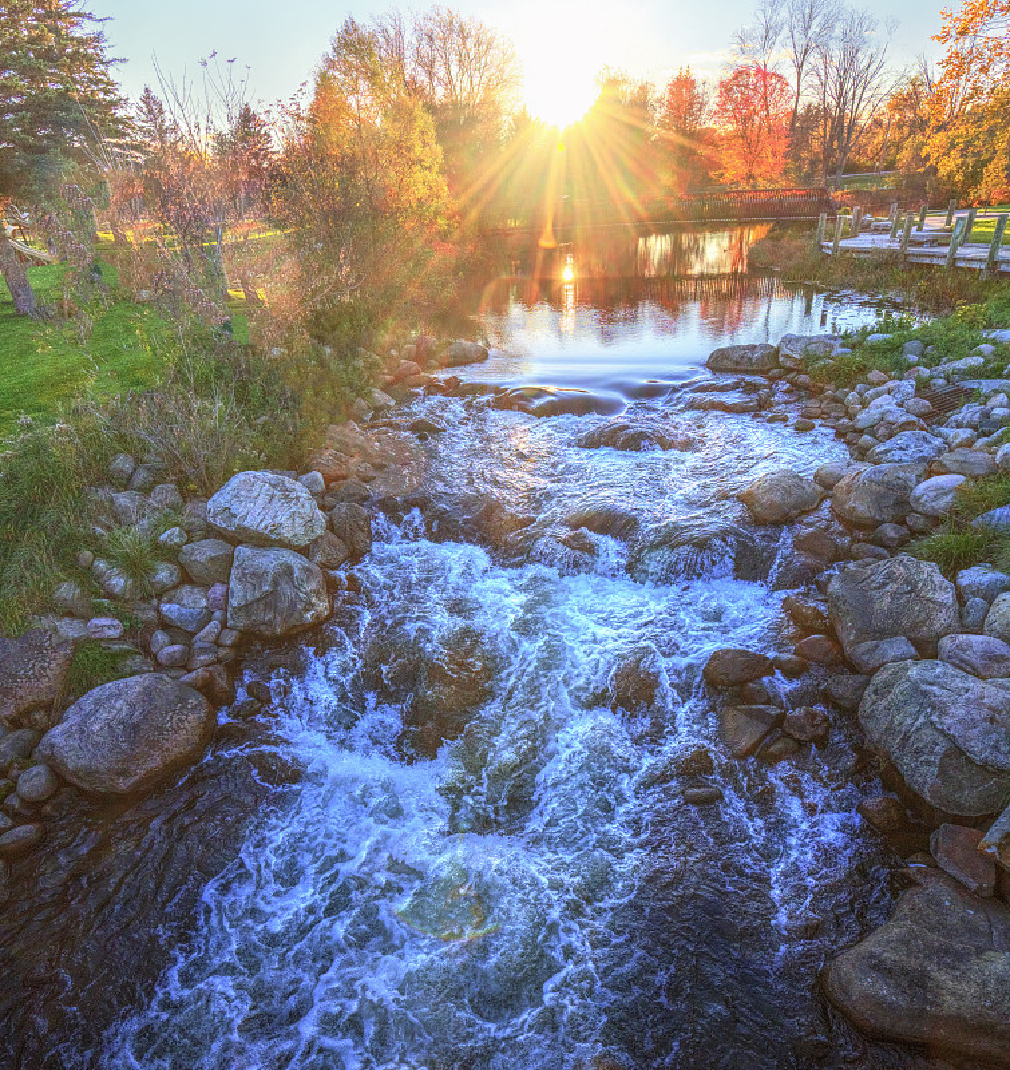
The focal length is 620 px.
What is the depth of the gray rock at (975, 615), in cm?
660.9
